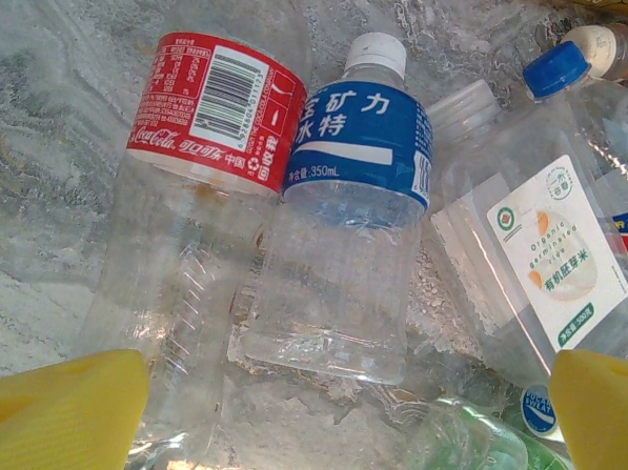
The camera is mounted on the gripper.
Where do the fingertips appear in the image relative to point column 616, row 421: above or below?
Above.
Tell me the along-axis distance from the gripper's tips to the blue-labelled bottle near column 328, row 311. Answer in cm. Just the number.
5
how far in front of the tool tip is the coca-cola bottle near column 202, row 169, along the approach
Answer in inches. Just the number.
3
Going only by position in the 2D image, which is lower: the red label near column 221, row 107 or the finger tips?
The finger tips.
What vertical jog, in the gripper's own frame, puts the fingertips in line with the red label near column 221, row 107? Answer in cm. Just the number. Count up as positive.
4
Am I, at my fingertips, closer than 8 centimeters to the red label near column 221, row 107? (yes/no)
No.
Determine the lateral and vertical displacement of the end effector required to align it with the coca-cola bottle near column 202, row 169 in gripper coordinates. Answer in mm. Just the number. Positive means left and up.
[51, 25]
